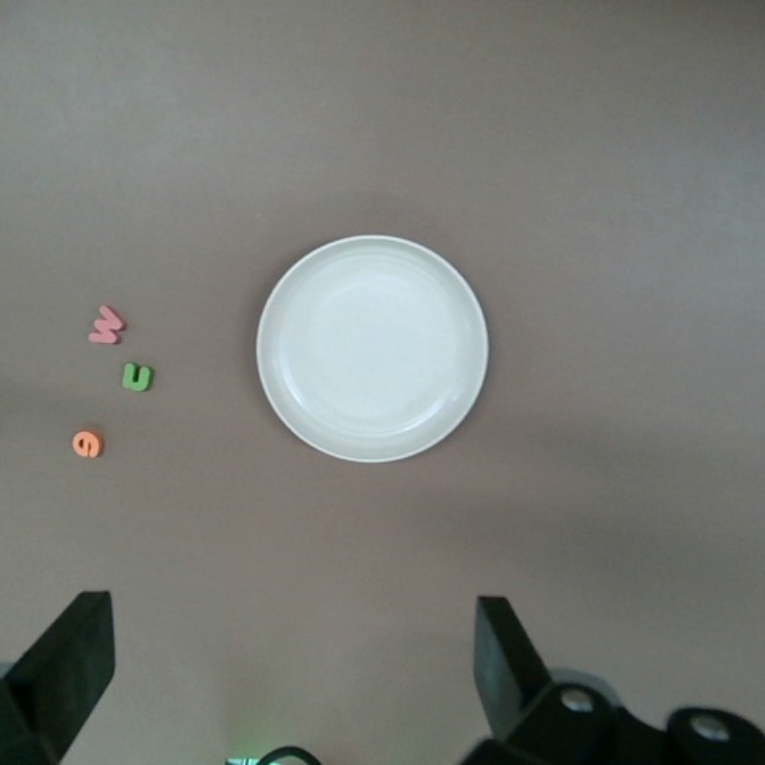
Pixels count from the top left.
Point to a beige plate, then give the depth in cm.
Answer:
(372, 348), 55.1 cm
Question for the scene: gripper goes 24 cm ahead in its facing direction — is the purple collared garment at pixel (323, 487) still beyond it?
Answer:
Not visible.
